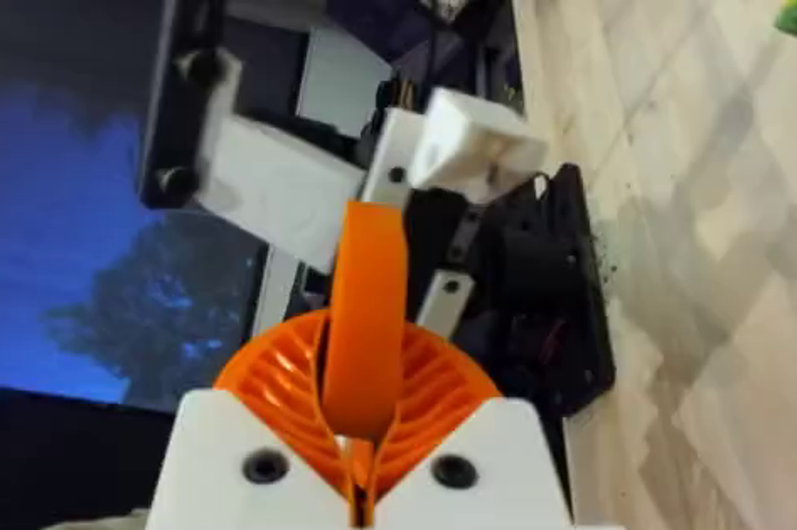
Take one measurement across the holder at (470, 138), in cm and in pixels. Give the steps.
Physical span ≈ 3.9 cm
Opposite edges: (466, 195), (494, 103)
Span in the image = √((494 - 466)² + (195 - 103)²) = 96 px
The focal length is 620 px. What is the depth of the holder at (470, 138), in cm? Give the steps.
Depth = focal length · physical span / span in the image = 620 · 3.9 / 96 = 25.2 cm
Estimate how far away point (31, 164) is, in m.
2.277
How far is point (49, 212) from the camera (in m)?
2.226
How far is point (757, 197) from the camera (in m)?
0.309
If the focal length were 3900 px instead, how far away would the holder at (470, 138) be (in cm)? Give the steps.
Depth = focal length · physical span / span in the image = 3900 · 3.9 / 96 = 158.4 cm
